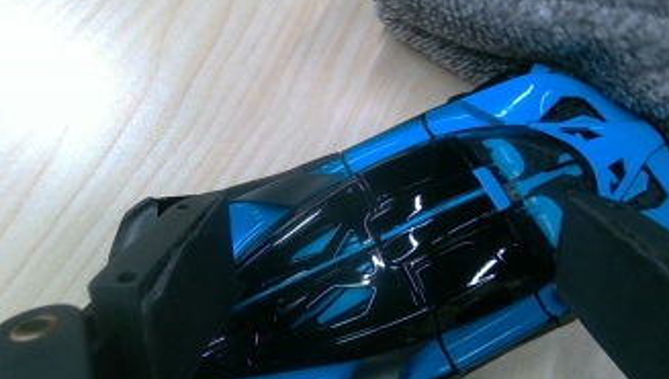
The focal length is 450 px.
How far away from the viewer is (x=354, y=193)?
3.90 inches

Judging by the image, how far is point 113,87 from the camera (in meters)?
0.169

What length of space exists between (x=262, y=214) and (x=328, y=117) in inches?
2.62

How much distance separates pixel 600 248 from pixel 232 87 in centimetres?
13.2

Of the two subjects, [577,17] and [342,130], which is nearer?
[577,17]

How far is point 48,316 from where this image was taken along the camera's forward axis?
0.065 meters

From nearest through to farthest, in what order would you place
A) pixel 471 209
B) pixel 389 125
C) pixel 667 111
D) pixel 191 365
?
pixel 191 365, pixel 471 209, pixel 667 111, pixel 389 125

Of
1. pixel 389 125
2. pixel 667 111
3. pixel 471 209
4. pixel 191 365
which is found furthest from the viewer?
pixel 389 125

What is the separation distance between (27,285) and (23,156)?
0.048 m

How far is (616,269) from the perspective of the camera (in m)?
0.073

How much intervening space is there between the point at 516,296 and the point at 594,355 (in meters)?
0.047

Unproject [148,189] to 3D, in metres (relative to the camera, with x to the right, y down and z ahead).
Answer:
(-0.061, 0.000, 0.149)

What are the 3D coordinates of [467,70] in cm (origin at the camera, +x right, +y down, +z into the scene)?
(4.7, -4.2, 15.3)

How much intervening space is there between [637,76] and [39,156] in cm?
19.1

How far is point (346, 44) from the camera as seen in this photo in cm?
17.1

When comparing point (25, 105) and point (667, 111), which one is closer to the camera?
point (667, 111)

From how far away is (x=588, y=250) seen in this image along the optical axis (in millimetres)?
80

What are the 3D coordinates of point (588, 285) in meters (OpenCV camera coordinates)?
(0.047, 0.018, 0.080)

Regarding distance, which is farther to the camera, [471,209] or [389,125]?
[389,125]

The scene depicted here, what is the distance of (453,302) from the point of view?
0.090 meters

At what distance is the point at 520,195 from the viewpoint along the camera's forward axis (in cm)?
9.7

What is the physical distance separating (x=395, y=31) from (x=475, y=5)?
1.43 inches

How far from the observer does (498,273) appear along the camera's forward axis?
0.091 m
